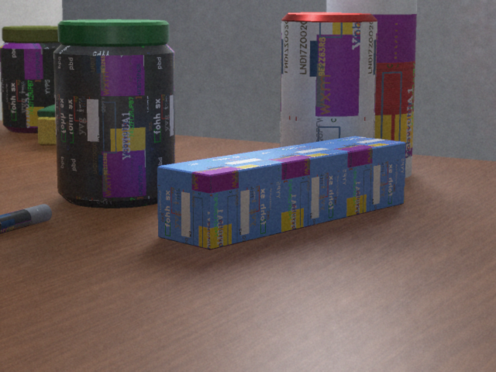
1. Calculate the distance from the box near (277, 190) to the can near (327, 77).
13.2 cm.
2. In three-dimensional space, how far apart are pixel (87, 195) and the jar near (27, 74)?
37.8 cm.
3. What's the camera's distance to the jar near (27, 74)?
101.8 cm.
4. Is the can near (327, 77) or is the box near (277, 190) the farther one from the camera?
The can.
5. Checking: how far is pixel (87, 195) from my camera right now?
67.4 cm.
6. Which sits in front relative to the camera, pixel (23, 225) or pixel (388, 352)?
Pixel (388, 352).
